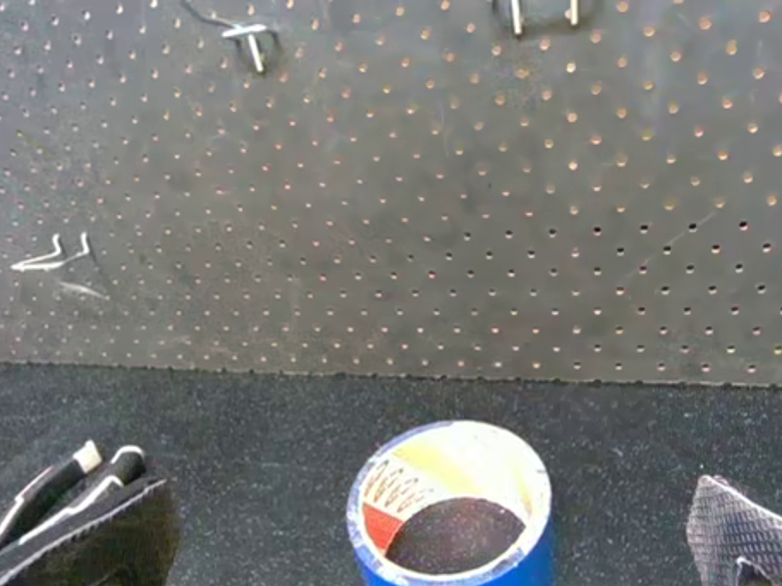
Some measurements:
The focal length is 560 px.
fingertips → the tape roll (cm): 20.5
